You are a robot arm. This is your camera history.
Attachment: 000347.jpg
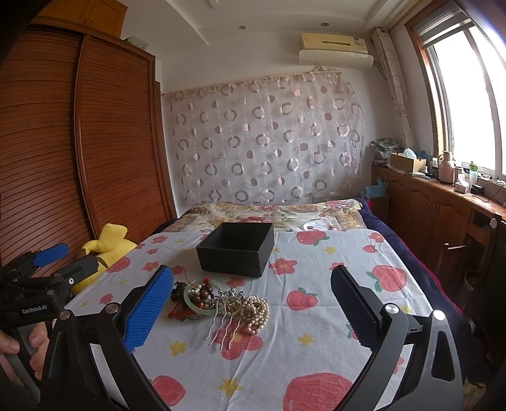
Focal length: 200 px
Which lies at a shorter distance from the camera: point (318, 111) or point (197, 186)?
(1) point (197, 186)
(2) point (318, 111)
2
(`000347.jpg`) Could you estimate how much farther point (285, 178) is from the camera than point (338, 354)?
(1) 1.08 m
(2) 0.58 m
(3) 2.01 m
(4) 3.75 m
3
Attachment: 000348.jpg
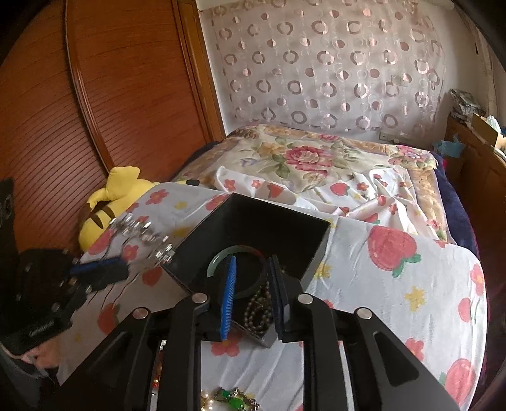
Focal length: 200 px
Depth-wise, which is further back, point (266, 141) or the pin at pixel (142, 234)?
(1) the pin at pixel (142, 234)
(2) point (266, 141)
2
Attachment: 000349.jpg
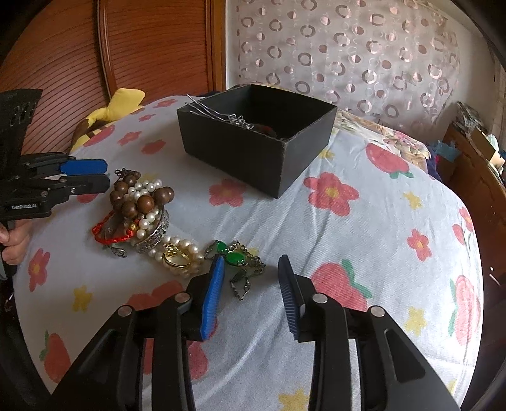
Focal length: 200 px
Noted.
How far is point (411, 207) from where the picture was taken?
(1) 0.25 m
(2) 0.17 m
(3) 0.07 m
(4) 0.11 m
2
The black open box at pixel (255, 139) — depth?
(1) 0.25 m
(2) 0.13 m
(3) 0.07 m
2
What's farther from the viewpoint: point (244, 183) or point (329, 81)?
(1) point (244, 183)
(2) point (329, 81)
2
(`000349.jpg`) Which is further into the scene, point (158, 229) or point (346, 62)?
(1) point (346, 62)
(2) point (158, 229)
1
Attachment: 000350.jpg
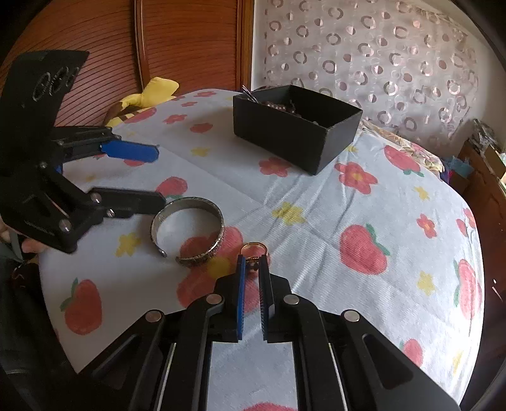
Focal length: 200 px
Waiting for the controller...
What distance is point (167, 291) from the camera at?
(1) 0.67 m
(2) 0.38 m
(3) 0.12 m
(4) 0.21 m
3
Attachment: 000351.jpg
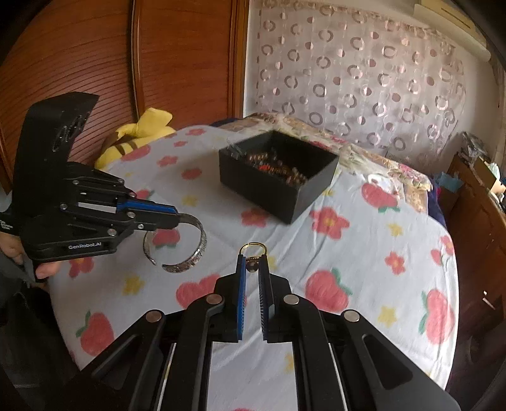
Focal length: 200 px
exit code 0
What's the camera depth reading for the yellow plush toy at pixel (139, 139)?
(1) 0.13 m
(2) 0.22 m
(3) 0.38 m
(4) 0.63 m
4
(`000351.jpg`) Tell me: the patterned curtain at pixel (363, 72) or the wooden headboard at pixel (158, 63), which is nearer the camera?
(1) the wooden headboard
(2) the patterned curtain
1
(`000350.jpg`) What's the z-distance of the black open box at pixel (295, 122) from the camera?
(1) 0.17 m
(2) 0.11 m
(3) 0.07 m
1
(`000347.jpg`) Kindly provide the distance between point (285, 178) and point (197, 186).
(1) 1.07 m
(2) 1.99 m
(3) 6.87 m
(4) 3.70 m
1
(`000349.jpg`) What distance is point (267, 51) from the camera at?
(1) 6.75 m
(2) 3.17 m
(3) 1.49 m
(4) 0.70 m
3
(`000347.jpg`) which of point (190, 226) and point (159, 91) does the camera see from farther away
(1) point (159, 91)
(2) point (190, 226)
1
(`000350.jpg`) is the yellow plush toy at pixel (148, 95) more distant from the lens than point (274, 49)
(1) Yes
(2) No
2
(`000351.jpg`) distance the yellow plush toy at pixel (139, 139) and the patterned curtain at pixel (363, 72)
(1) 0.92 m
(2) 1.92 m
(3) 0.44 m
2
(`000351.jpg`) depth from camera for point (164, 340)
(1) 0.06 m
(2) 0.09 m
1
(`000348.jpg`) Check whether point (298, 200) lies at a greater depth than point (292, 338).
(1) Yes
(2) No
1
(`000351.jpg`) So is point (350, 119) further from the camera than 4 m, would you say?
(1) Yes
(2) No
2
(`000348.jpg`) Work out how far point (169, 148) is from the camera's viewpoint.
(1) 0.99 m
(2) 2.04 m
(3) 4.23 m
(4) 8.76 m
1
